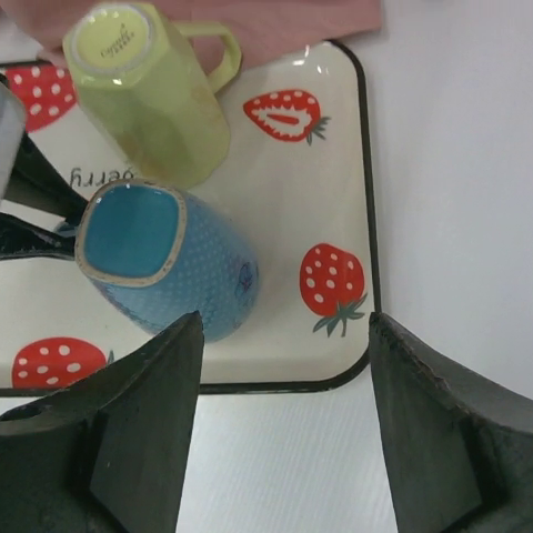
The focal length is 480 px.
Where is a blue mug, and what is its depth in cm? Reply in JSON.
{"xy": [166, 260], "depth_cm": 20.9}
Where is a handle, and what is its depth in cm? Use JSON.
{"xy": [192, 30], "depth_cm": 30.3}
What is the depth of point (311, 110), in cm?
36.4
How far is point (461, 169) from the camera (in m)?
0.34
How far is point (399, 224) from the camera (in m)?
0.33
